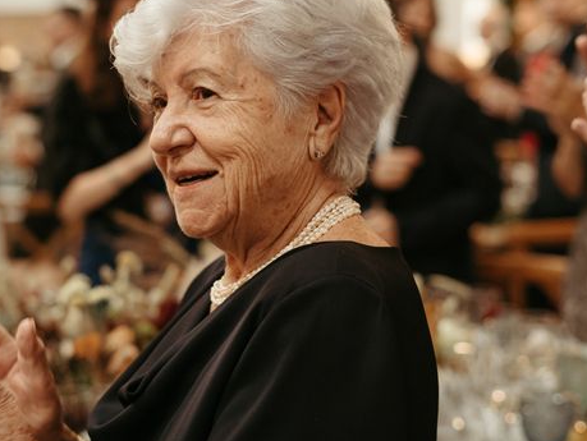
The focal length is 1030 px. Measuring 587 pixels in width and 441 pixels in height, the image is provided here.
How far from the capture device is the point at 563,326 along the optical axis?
116 inches

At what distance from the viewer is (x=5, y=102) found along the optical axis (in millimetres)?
11605

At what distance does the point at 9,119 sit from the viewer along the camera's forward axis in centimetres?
1032

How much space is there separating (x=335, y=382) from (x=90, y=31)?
248 cm

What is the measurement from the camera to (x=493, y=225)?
574cm

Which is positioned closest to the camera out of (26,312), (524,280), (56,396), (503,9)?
(56,396)

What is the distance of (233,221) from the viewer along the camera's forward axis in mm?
1457

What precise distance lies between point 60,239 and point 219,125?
261cm

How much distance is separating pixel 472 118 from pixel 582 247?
2.05 ft

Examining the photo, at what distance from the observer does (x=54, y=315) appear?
2391mm

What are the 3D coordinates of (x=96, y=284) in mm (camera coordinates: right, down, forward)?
(-645, 210, 3382)

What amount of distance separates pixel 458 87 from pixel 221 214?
2.49m

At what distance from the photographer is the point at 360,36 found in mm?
1440

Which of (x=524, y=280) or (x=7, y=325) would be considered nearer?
(x=7, y=325)

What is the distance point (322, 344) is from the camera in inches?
49.9

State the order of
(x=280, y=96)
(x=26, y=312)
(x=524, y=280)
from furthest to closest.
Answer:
(x=524, y=280)
(x=26, y=312)
(x=280, y=96)

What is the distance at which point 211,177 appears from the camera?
1.43 m

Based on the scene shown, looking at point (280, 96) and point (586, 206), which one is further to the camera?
point (586, 206)

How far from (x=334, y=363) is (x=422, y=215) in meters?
2.45

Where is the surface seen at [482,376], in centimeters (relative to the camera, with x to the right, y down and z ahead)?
(47, 39, 257)

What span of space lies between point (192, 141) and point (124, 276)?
1.07 meters

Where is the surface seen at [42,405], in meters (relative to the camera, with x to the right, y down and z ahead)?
(-0.41, 0.31, 1.70)

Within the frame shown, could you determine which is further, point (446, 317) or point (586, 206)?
point (586, 206)
